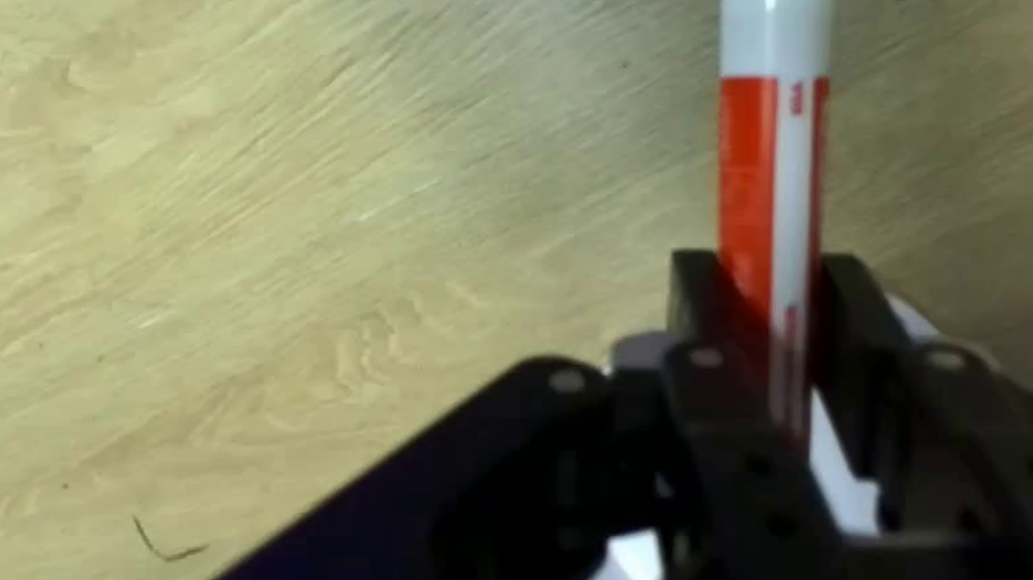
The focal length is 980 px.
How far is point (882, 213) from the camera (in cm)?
37.1
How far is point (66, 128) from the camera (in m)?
0.429
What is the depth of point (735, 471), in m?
0.100
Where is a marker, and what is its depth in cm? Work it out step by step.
Location: (774, 0)
Edges: (719, 200), (818, 204)
Apparent size = √((818 − 719)² + (204 − 200)²) = 99 px
Physical size ≈ 1.6 cm
Depth = focal length × physical size ÷ apparent size = 980 × 1.6 ÷ 99 = 15.8 cm
